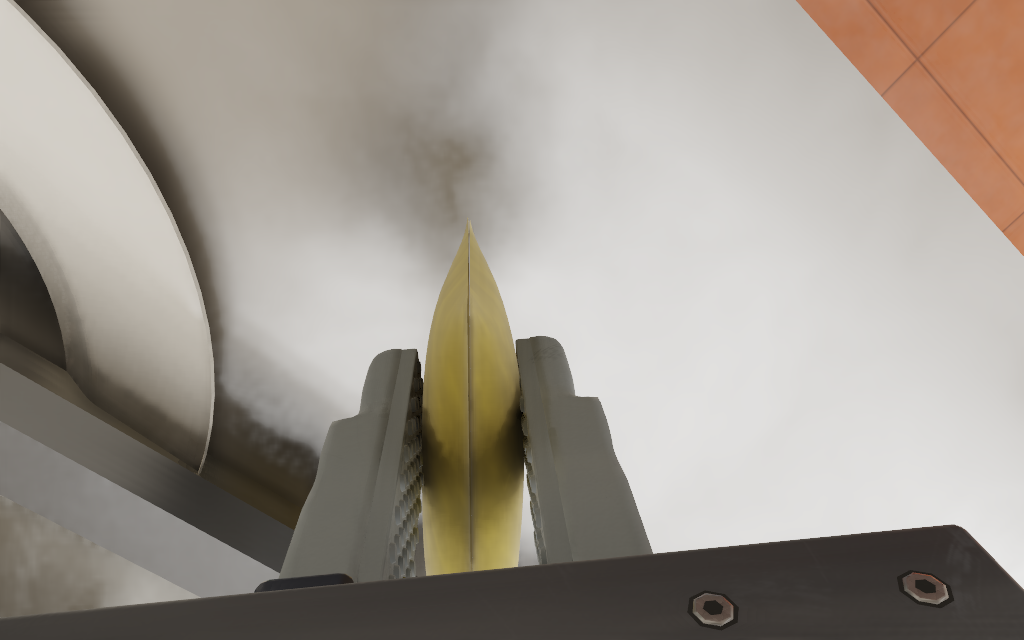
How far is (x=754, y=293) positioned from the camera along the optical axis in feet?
0.738

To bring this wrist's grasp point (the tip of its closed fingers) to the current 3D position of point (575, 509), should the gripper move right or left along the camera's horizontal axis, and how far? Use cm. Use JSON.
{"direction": "right", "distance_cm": 1.9}

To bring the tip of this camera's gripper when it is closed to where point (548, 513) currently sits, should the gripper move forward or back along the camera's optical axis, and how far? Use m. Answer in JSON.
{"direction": "back", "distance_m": 0.060}

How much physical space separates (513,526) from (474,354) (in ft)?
0.148

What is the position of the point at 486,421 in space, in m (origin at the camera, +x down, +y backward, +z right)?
(0.018, -0.122, -0.004)

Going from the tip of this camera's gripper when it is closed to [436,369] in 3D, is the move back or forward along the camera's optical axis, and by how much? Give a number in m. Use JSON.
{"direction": "back", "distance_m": 0.038}

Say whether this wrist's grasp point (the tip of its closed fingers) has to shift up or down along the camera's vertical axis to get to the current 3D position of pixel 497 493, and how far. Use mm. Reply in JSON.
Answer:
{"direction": "down", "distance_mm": 18}

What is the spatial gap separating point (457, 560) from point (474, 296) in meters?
0.051

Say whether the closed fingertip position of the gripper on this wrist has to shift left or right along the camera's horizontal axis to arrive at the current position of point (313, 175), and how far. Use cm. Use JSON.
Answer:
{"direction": "left", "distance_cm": 4.7}

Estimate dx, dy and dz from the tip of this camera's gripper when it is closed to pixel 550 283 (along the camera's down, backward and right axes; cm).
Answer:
(-2.5, -5.6, 2.2)

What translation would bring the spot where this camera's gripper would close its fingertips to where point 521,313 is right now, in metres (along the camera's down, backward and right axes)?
(-0.016, -0.059, 0.013)

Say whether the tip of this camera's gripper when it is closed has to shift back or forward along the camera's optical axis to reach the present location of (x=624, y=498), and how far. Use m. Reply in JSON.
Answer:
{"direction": "back", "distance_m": 0.059}

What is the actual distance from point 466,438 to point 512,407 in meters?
0.017

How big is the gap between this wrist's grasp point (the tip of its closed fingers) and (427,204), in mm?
66

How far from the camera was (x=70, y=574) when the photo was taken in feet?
0.684

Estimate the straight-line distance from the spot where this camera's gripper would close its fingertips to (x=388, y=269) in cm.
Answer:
6.4

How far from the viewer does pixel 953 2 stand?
43.31 inches

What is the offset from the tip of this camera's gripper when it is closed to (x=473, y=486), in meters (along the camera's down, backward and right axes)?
(0.015, 0.042, 0.003)

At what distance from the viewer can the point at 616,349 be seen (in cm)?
22.9

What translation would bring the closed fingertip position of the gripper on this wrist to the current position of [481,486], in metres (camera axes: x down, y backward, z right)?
(0.015, 0.038, 0.004)
